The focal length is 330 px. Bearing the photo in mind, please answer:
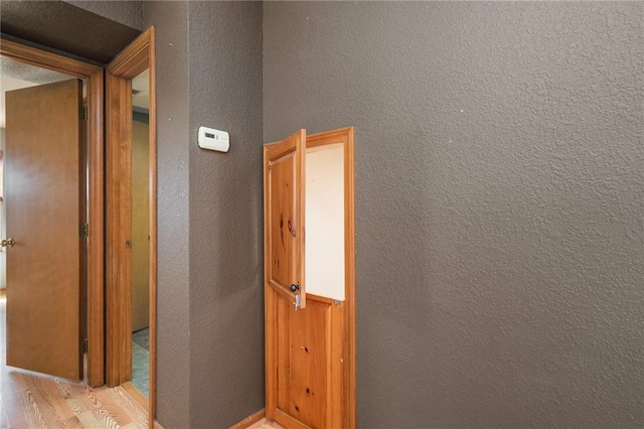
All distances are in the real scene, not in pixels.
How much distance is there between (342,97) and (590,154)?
3.54 ft

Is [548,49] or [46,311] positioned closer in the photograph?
[548,49]

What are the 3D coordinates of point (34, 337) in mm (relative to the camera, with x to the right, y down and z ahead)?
(-2226, 955, 2551)

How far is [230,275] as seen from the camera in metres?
1.89

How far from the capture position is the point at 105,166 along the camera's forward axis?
7.84 feet

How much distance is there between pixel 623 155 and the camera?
105 cm

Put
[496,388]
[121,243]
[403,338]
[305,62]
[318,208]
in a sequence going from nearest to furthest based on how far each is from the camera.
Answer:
[496,388] < [403,338] < [305,62] < [121,243] < [318,208]

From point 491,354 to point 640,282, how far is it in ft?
1.78

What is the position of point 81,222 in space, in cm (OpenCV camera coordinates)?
(-177, 6, 242)

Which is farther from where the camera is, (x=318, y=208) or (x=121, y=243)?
(x=318, y=208)

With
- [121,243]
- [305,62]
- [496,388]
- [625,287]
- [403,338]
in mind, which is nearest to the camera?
[625,287]

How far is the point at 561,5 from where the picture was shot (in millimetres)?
1149

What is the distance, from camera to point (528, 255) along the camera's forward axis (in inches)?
47.7

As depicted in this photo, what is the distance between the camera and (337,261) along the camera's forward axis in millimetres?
2732

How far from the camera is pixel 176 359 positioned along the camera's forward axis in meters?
1.77

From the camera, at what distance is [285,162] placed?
1.68 meters

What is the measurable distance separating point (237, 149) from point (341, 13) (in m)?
0.92

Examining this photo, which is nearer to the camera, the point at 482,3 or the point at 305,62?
the point at 482,3

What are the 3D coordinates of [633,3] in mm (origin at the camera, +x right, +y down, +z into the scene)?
(981, -664, 1037)

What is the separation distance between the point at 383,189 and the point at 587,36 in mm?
891

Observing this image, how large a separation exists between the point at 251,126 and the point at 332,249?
124 centimetres

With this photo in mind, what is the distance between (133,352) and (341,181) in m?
2.45

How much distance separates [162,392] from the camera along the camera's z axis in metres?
1.87
